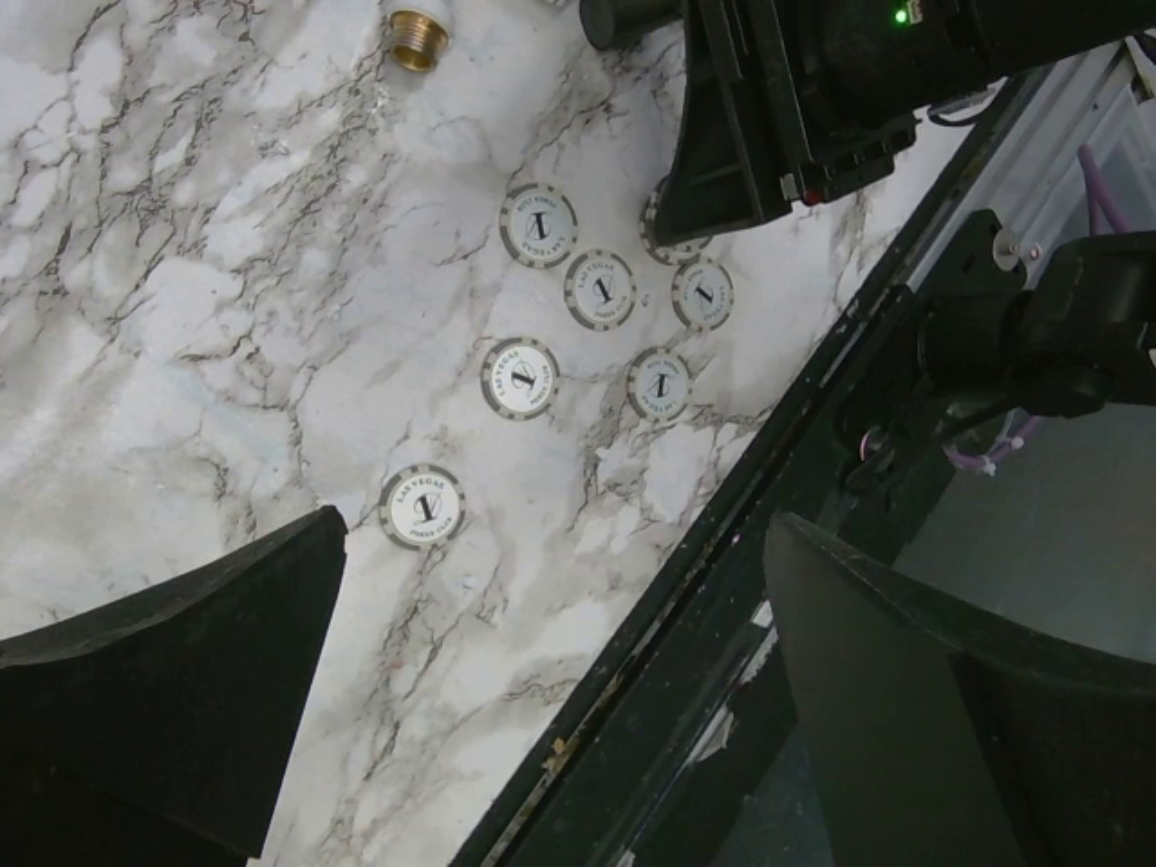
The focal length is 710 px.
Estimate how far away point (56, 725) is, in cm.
6.9
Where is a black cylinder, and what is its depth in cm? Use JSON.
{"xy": [611, 35], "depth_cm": 32.8}
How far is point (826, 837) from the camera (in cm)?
47.2
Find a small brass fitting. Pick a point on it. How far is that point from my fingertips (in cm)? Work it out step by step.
Where the fingertips would meet: at (552, 531), depth ≈ 14.9 cm
Small brass fitting: at (419, 37), depth ≈ 28.7 cm
Ahead = object depth - fingertip depth = 28.7 - 14.9 = 13.8 cm
Right of the fingertips ≈ -6.0 cm
Down from the fingertips ≈ -18.4 cm
Distance = √(ahead² + right² + down²) = √(13.8² + (-6.0)² + (-18.4)²) = 23.8 cm
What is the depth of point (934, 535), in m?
0.49
